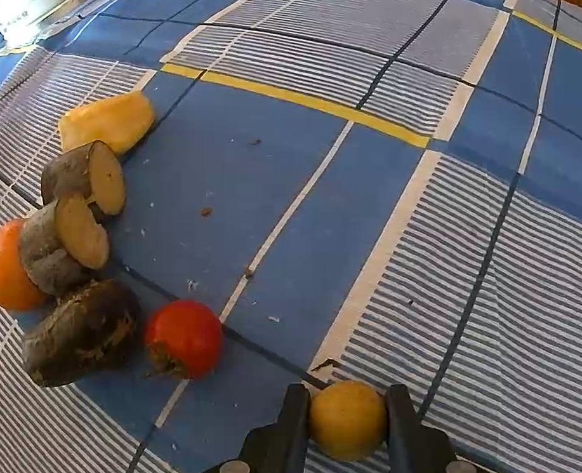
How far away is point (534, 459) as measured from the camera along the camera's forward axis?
0.093 metres

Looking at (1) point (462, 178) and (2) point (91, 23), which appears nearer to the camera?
(1) point (462, 178)

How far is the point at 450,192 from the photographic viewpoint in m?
0.146

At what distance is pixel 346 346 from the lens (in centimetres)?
12.4

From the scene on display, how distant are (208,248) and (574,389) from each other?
0.147 meters

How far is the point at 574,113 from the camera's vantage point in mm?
160

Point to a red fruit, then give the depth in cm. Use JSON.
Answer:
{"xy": [183, 337], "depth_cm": 11.2}

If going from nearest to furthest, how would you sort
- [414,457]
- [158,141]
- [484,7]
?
[414,457]
[158,141]
[484,7]

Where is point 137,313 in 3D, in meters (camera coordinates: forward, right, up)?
(0.131, -0.056, -0.026)

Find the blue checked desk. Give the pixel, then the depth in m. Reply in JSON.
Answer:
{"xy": [575, 242], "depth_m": 0.127}

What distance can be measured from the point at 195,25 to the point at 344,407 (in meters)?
0.254

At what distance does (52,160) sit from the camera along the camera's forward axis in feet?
0.483

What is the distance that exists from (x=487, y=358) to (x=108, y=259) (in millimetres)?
155

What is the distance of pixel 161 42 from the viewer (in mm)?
235

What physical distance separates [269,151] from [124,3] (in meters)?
0.255

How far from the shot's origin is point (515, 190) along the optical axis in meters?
0.143

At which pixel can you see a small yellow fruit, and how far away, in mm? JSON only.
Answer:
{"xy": [348, 419], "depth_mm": 100}

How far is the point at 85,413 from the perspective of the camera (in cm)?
12.5

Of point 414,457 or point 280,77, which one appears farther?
point 280,77

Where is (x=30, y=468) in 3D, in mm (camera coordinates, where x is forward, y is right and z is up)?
(115, -115, -89)
